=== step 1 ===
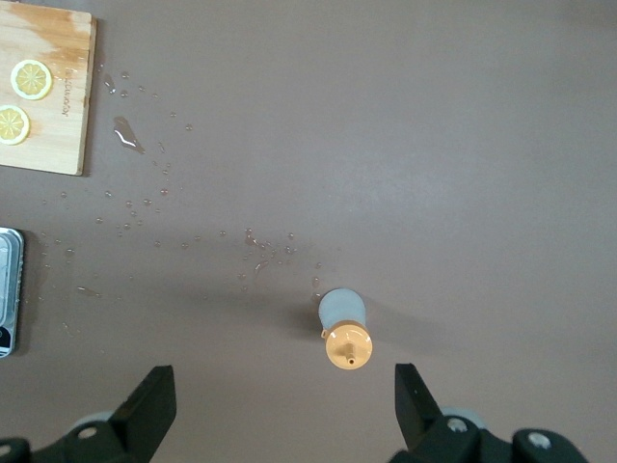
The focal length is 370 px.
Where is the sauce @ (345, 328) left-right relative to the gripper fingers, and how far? Right: 5.3 centimetres.
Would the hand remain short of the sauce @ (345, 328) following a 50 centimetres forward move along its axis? No.
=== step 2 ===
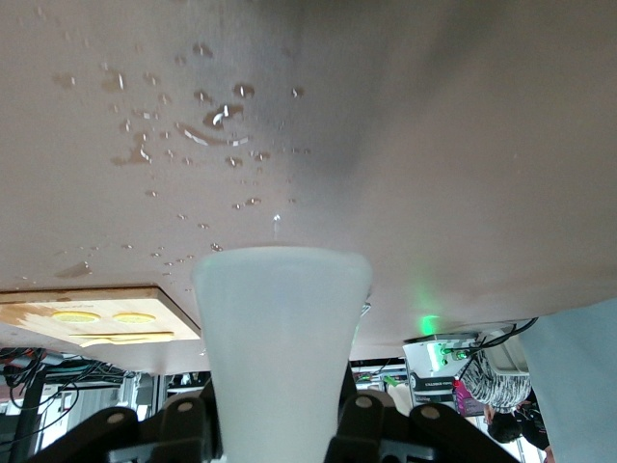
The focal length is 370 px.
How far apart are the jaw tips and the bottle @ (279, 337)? Approximately 4.3 centimetres.
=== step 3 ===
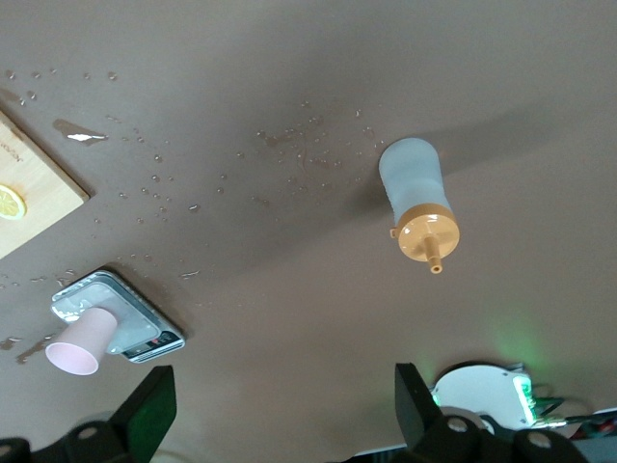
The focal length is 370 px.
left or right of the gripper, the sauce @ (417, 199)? Right.
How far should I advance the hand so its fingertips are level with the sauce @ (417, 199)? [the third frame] Approximately 18.8 centimetres.
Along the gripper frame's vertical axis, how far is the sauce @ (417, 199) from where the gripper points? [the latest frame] Up: 6.9 centimetres.
